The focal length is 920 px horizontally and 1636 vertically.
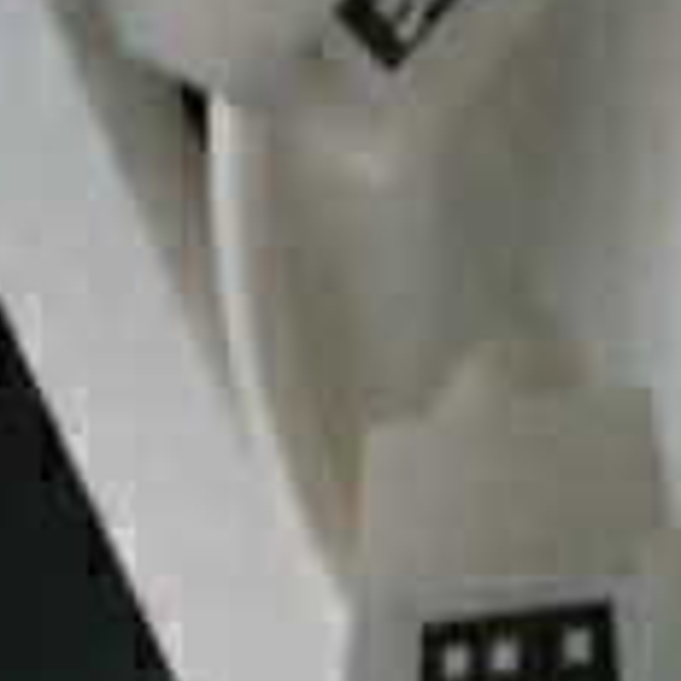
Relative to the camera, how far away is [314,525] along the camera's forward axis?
0.422 ft

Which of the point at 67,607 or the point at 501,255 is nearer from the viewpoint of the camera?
the point at 501,255

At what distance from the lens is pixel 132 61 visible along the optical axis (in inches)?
5.52

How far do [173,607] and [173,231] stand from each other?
0.029 metres

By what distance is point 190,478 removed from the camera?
0.131 metres

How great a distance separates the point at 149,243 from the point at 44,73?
0.70 inches

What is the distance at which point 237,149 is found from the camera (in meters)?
0.124

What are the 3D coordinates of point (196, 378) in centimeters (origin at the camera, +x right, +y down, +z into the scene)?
(-1.9, 0.3, 12.9)

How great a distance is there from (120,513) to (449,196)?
54 mm

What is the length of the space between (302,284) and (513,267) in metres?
0.032

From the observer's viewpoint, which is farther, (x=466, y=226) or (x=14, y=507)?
(x=14, y=507)

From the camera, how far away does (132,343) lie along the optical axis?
0.130 meters

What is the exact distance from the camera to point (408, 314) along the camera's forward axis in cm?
14.2

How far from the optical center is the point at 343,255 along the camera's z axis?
14.2 cm

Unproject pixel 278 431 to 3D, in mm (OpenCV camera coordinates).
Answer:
(-8, 7, 127)

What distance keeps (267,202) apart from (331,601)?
3.4 centimetres

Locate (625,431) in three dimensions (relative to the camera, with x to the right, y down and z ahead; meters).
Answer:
(0.028, 0.005, 0.088)

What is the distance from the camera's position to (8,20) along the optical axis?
12.9 centimetres

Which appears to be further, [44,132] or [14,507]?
[14,507]

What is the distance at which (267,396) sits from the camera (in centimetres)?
12.6

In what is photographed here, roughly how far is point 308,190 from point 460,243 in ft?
0.076
